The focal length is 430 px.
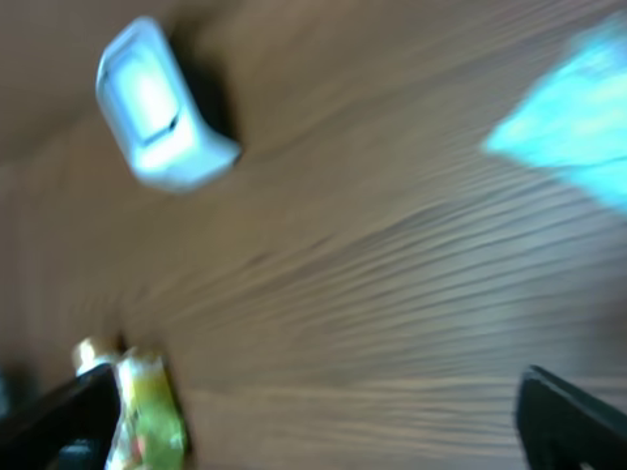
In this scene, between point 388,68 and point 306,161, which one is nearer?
point 388,68

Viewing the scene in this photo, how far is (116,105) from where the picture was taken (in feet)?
1.296

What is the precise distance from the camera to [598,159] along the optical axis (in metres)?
0.247

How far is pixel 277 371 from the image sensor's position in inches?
14.97

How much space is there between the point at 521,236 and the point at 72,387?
26.3 centimetres

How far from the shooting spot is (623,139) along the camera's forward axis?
0.788 feet

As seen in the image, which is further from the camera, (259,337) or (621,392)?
(259,337)

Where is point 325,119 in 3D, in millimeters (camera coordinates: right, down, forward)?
(11, -97, 355)

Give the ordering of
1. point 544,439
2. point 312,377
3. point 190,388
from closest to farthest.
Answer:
point 544,439
point 312,377
point 190,388

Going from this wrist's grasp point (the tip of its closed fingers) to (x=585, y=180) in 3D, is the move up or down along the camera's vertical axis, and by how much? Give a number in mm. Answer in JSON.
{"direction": "up", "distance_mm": 67}

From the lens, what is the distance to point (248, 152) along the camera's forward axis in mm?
404

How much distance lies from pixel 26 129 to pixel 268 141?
45.4 centimetres

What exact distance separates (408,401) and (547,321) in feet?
0.375

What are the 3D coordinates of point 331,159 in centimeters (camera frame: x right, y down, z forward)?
(1.5, -6.2, 35.2)

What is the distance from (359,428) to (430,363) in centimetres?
8.3

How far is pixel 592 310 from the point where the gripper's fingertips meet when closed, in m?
0.225

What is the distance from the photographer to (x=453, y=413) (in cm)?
29.2

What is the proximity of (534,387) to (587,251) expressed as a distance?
0.202 meters

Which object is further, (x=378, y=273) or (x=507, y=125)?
(x=378, y=273)

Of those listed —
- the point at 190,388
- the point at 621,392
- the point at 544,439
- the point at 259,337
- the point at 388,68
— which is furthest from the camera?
the point at 190,388

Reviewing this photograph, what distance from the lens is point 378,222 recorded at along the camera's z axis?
12.89 inches

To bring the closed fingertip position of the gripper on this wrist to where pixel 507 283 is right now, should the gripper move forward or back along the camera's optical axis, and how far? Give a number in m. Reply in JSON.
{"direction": "forward", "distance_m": 0.180}

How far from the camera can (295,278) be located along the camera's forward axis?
0.370m

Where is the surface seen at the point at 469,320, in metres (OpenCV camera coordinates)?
(0.106, 0.058, 0.287)

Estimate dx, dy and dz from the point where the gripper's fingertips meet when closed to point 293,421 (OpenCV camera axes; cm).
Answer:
(-1.8, 12.8, 27.5)

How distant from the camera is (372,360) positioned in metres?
0.328

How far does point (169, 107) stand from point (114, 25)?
0.155 metres
